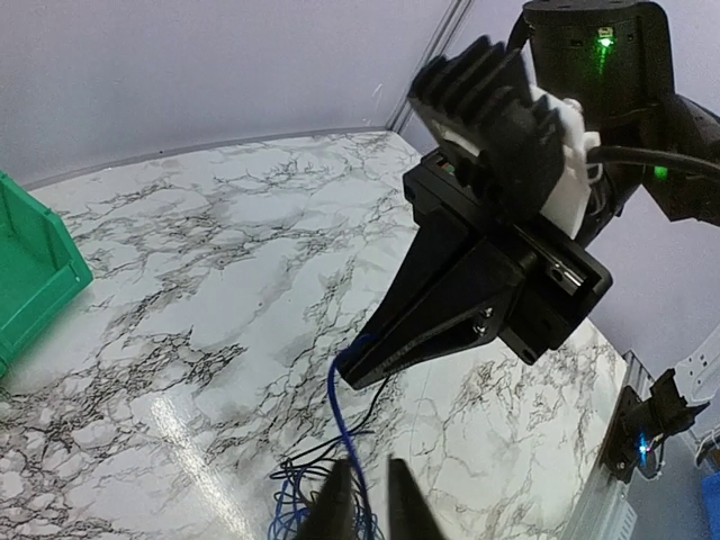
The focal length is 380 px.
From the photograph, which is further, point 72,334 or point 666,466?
point 666,466

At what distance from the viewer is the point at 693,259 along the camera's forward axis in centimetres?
51.0

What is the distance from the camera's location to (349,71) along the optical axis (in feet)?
2.065

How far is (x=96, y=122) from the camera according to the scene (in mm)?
381

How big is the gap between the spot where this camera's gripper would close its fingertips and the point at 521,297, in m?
0.109

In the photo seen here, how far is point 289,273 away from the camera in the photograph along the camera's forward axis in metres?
0.430

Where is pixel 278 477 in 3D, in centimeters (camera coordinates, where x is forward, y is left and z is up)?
(28.1, 7.4, -16.6)

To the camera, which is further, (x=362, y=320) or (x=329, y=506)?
(x=362, y=320)

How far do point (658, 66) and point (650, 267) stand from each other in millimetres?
600

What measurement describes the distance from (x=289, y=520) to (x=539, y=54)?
13.86 inches

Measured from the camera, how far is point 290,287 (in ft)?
1.371

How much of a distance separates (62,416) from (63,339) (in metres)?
0.075

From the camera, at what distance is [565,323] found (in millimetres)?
150

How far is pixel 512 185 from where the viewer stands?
9.7cm

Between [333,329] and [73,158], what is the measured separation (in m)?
0.421

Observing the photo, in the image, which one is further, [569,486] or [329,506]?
[569,486]

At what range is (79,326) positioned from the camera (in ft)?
0.930

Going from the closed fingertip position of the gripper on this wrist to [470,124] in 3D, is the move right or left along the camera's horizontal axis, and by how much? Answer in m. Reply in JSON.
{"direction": "right", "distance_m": 0.023}

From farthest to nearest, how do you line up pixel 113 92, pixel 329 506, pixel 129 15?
pixel 113 92, pixel 129 15, pixel 329 506

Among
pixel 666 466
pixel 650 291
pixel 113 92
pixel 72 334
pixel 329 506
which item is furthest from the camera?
pixel 650 291

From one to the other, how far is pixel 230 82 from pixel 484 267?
51.5 centimetres

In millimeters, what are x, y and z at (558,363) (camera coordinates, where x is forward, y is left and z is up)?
(516, -290, -131)

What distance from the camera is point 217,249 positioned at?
0.411 meters

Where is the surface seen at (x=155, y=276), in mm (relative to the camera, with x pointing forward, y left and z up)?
(356, 221, 2)

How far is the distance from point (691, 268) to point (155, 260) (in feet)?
2.729

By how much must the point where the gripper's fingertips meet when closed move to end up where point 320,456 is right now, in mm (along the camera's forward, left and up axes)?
(216, 42, -104)

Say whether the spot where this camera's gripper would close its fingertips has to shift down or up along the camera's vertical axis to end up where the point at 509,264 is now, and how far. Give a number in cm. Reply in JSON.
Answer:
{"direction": "up", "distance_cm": 5.8}
